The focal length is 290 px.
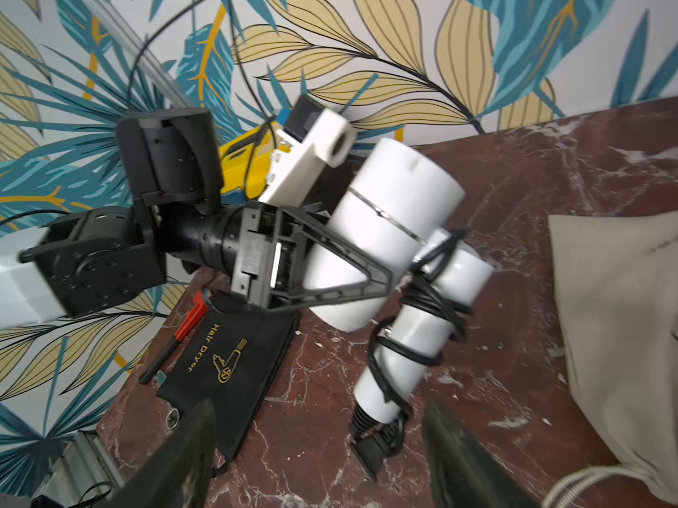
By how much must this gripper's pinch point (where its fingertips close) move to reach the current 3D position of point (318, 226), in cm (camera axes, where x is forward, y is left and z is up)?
(8.6, 0.7, 6.6)

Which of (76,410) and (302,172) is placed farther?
(76,410)

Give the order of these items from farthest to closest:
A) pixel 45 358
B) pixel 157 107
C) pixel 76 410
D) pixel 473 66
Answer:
pixel 157 107
pixel 76 410
pixel 45 358
pixel 473 66

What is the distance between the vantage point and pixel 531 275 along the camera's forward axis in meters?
0.350

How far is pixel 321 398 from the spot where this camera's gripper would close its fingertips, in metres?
0.315

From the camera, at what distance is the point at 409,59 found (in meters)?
0.492

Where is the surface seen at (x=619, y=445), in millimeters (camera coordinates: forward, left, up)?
(209, -186, -120)

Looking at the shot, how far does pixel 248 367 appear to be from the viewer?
462 mm

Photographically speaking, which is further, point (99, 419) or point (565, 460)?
point (99, 419)

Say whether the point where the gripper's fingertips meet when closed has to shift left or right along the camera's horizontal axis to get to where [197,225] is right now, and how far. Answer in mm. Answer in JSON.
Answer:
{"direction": "left", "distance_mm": 111}

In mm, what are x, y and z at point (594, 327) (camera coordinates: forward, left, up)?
(253, -208, -56)

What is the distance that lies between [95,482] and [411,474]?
0.561 metres

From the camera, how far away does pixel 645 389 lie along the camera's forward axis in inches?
7.98

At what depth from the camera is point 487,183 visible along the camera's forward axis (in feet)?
1.485

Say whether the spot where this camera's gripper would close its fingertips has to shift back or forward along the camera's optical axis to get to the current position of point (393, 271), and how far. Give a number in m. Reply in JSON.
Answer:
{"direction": "forward", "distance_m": 0.090}

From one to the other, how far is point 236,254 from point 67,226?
14.7 cm

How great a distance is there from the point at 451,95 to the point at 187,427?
58.3 cm

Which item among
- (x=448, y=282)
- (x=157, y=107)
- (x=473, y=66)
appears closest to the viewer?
(x=448, y=282)

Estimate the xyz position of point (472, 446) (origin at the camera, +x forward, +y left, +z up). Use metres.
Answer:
(0.075, -0.033, -0.045)

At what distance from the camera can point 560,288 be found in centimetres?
29.2

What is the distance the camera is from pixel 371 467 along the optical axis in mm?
214

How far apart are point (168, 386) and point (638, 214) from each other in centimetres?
71.3

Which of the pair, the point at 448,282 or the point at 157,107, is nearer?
the point at 448,282

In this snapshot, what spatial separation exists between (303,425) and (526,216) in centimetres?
38.6

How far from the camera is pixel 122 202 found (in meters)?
0.644

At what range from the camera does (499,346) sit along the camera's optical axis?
1.061 ft

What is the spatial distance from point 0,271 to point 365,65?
555mm
